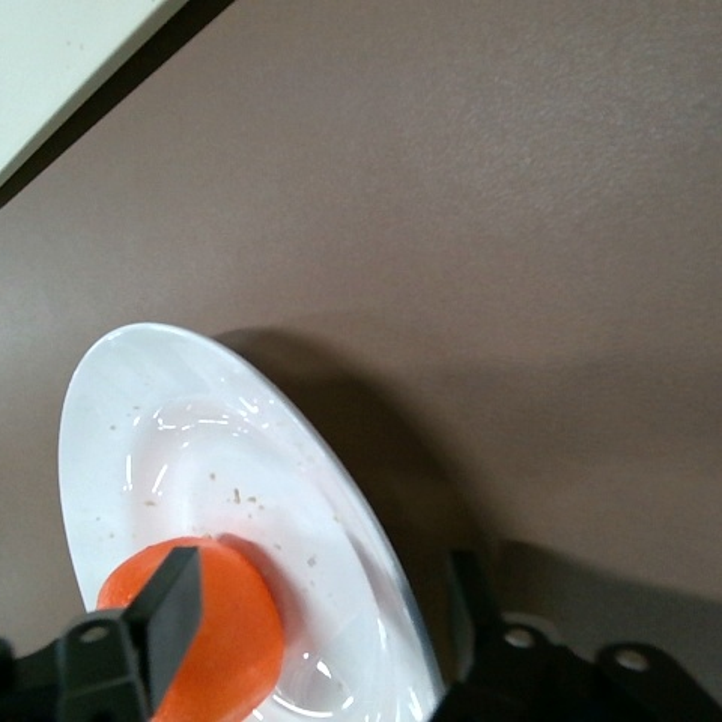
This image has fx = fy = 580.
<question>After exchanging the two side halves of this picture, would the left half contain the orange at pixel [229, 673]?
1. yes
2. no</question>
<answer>2</answer>
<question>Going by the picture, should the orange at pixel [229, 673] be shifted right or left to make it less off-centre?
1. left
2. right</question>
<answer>2</answer>
